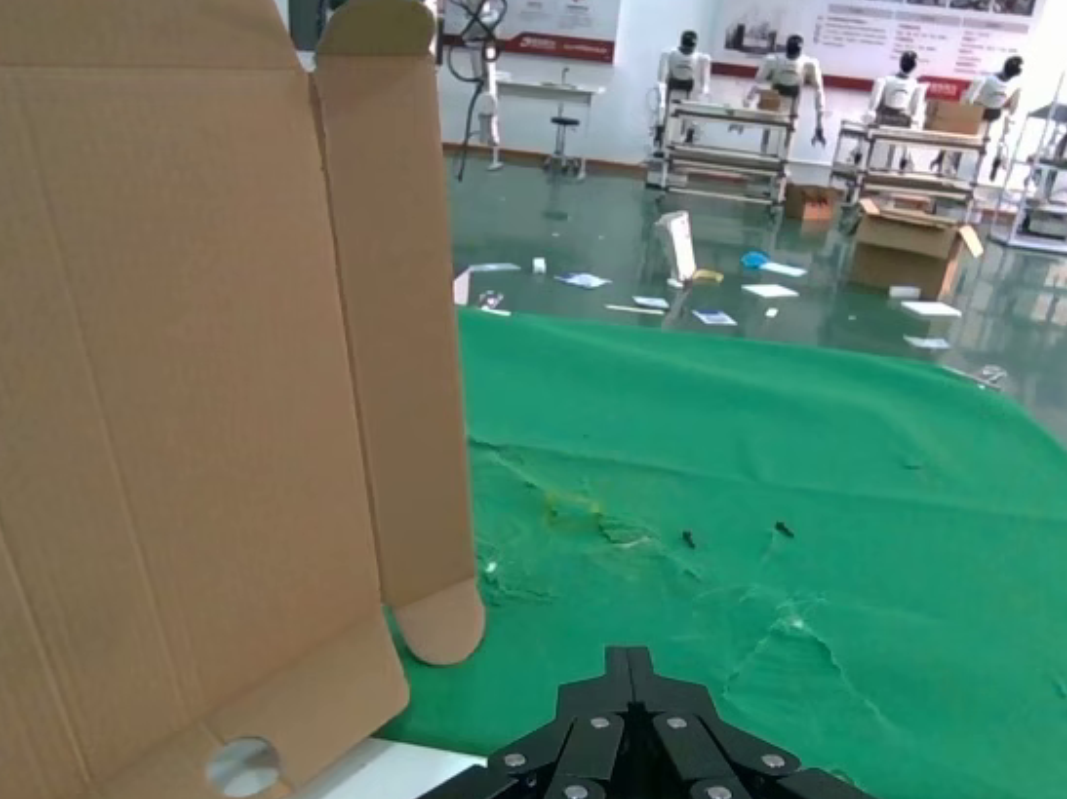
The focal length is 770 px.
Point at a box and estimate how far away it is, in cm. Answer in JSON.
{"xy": [904, 250], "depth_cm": 435.6}
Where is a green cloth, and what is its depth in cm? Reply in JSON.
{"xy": [964, 632], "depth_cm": 41.6}
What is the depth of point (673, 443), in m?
0.596
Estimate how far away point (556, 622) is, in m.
0.393
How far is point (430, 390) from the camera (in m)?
0.316
